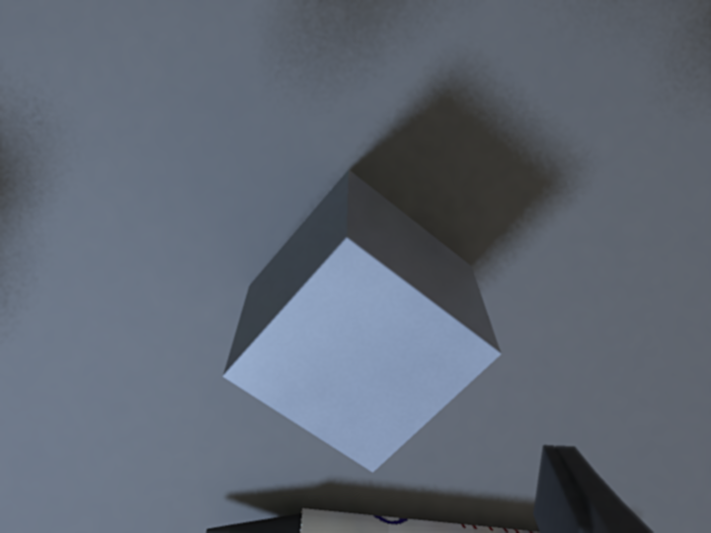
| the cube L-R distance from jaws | 1.5 cm right |
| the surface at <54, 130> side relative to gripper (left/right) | left |
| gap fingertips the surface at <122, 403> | 10.8 cm |
